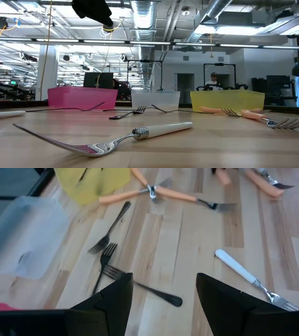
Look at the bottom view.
Q: left or right to line up w/ the white-handled fork @ (245, 275)? Format: JSON
A: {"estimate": "right"}
